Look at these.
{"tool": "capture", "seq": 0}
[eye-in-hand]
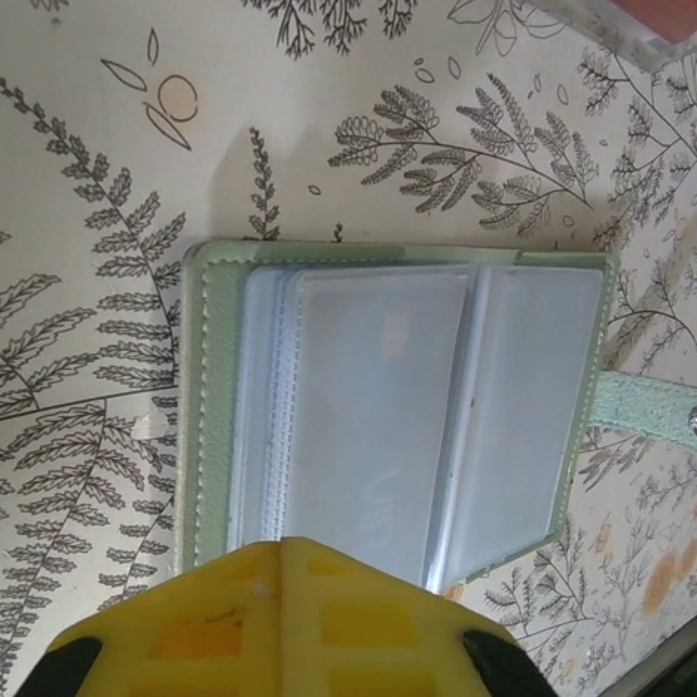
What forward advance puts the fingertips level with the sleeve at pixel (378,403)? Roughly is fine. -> Approx. 0.04 meters
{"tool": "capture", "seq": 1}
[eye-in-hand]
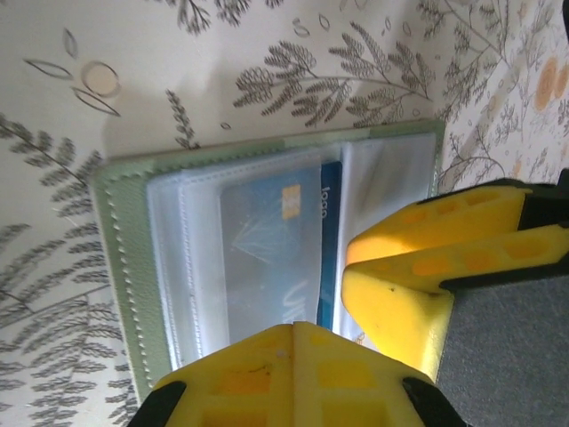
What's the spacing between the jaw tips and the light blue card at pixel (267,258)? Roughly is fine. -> Approx. 0.03 meters
